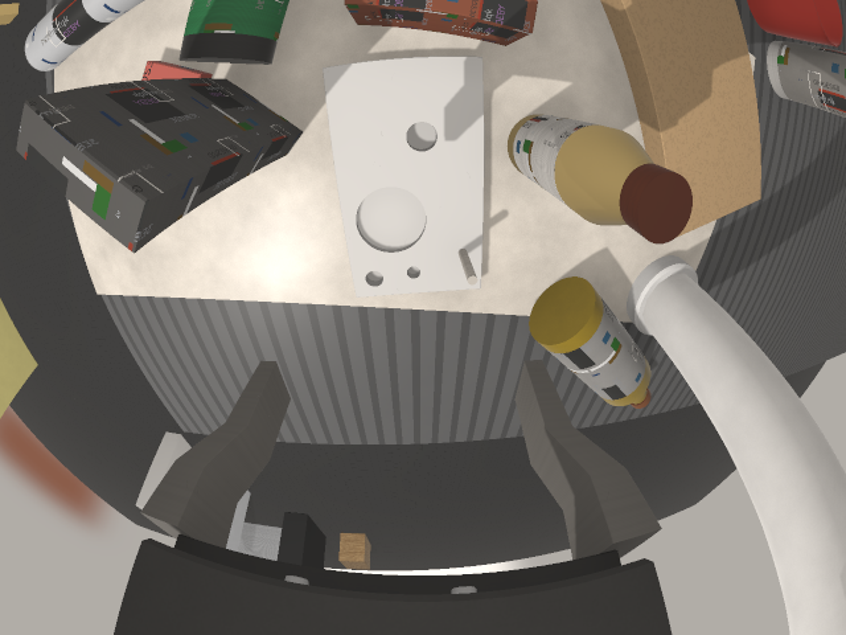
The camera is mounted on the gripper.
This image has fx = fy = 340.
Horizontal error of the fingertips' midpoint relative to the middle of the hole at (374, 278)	2 inches
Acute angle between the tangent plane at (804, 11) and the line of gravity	1 degree
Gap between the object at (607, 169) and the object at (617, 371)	3 inches
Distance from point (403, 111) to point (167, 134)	6 inches
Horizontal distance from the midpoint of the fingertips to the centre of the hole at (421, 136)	3 inches
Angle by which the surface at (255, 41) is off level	60 degrees
